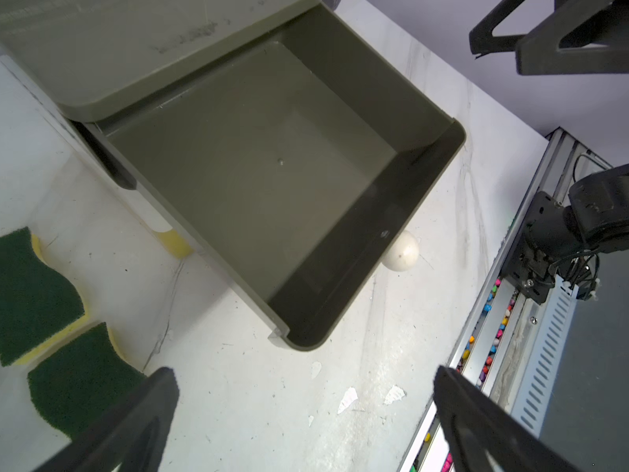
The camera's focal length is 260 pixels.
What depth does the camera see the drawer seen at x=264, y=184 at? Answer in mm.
206 mm
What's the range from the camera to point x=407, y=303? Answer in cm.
35.9 cm
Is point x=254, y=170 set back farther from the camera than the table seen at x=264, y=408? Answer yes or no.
no
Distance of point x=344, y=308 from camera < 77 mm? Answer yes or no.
no
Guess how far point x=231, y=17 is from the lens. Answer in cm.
17.5 cm
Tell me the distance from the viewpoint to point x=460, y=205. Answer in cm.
44.3 cm
